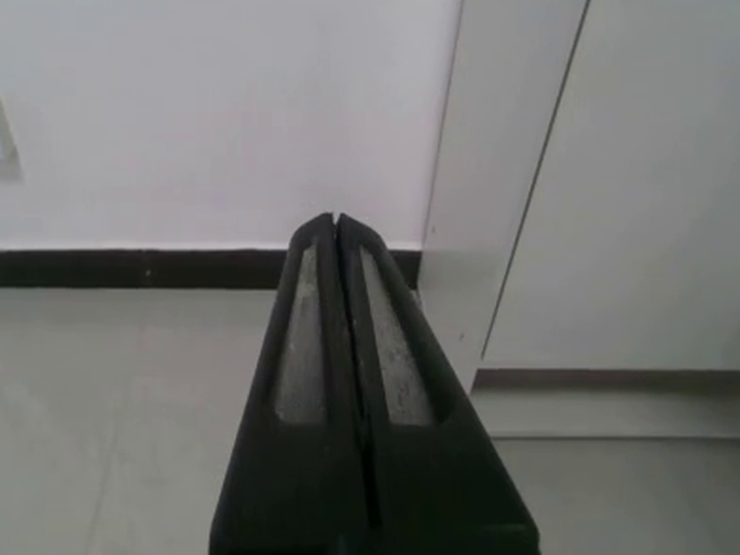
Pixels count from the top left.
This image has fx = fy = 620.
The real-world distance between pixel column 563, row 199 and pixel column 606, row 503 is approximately 40.5 cm.
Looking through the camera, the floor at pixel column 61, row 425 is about 70.7 cm away.
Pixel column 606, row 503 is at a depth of 74.9 cm.
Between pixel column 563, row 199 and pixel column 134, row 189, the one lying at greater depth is pixel column 134, row 189.
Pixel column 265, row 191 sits 79.2 cm from the camera.
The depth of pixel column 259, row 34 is 66.6 cm.
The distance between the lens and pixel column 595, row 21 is 43.1 cm.
